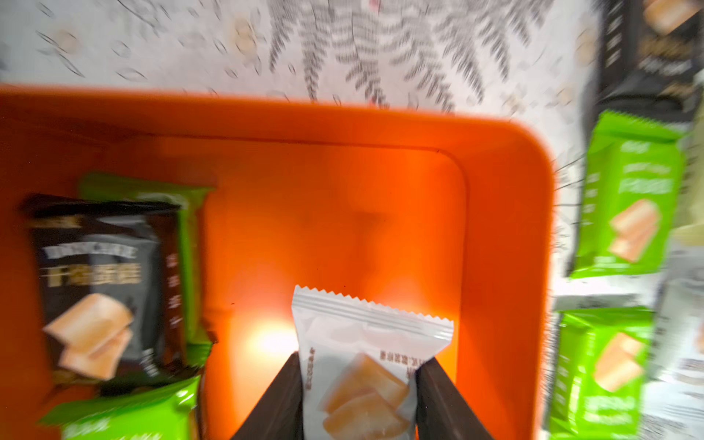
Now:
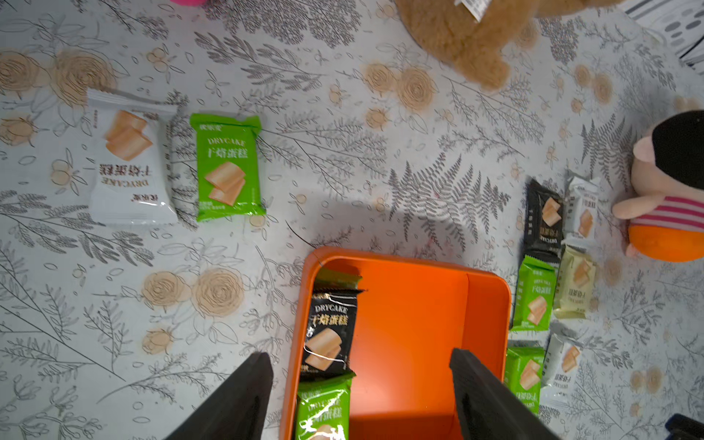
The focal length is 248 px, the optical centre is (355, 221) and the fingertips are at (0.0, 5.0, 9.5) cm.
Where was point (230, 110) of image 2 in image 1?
out of view
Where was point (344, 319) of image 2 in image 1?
[130, 272]
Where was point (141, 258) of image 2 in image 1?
out of view
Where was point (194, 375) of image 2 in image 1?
out of view
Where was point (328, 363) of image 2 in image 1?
[111, 365]
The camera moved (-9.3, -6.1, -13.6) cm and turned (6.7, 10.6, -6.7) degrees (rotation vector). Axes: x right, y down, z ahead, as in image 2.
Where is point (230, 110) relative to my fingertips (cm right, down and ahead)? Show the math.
In image 1: out of view, so can't triangulate
Depth by eye ≈ 21.8 cm
Right of the camera ≈ -11.0 cm
Down from the camera ≈ -9.1 cm
From the fingertips = (right, down, depth) - fingertips = (-11.0, -9.1, 21.8) - (0.0, 5.0, 9.5) = (-11.0, -14.1, 12.3) cm
Between the fingers? no
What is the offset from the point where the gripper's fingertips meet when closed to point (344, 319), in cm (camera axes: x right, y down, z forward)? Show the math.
In image 1: (130, 272)
Lens distortion: small
Corrected for the turn = (130, 272) rotated by (-6.7, -10.6, 6.7) degrees = (11, 282)
Shift in x = 11 - 344 = -333 px
Pixels from centre = 11 - 355 = -344 px
Depth = (focal length · move right - pixels from centre · move ahead) / shift = (248 · (-9.3) - (-344) · (-13.6)) / (-333) = (-2306.4 - 4678.4) / (-333) = -6984.8 / (-333) = 21.0 cm
Right of the camera ≈ -1.0 cm
Down from the camera ≈ 7.8 cm
From the fingertips = (right, down, depth) - fingertips = (-1.0, 7.8, 21.0) - (0.0, 5.0, 9.5) = (-1.0, 2.8, 11.5) cm
Between the fingers? no
